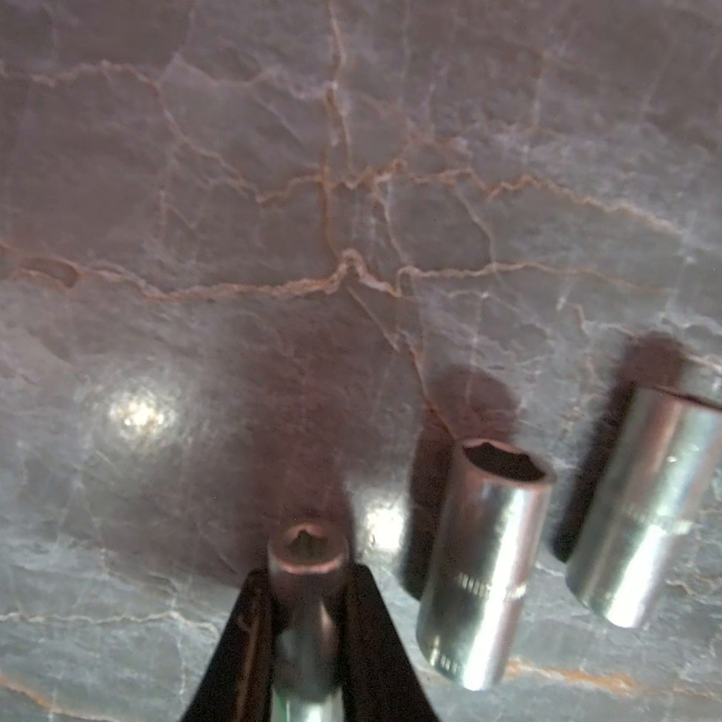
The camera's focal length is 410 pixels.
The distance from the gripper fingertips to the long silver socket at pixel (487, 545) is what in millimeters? 42 mm
